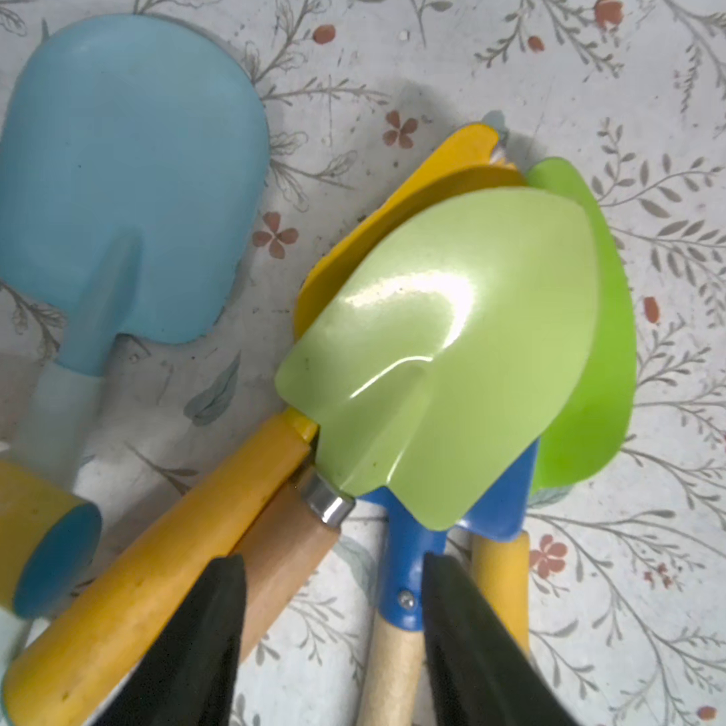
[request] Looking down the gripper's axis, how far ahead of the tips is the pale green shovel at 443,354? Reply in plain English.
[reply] The approach-axis offset between the TCP and the pale green shovel at 443,354 is 4.9cm.
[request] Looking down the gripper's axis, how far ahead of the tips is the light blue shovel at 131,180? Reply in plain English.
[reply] The approach-axis offset between the TCP and the light blue shovel at 131,180 is 7.3cm.
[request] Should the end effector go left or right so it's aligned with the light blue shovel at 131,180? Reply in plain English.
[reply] From the hand's current position, the light blue shovel at 131,180 is to the left.
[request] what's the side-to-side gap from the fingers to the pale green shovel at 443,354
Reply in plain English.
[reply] The off-center distance of the pale green shovel at 443,354 from the gripper centerline is 3.4cm right.
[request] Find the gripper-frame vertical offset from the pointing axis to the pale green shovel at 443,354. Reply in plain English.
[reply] In gripper coordinates, the vertical correction needed to align with the pale green shovel at 443,354 is 2.3cm up.
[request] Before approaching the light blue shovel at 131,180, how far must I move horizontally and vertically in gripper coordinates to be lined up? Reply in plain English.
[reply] The alignment correction needed for the light blue shovel at 131,180 in the gripper's own frame is 5.7cm left and 6.4cm up.
